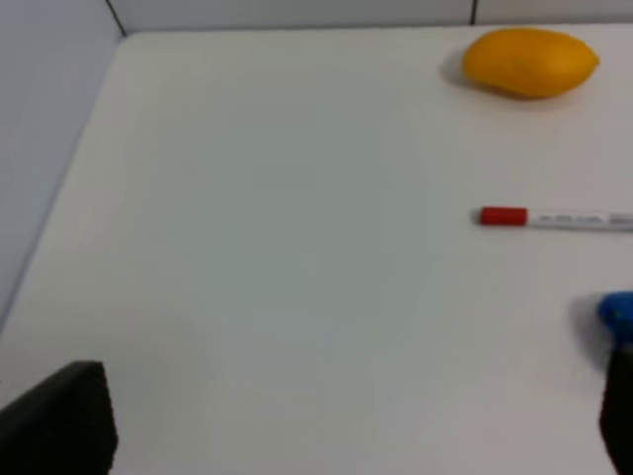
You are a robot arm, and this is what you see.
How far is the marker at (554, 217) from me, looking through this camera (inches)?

around 20.1 in

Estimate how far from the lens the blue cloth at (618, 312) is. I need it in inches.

around 17.7 in

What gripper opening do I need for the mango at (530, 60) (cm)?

around 6.7 cm

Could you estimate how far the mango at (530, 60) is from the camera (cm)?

around 54.7 cm

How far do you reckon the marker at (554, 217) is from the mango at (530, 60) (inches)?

around 5.8 in

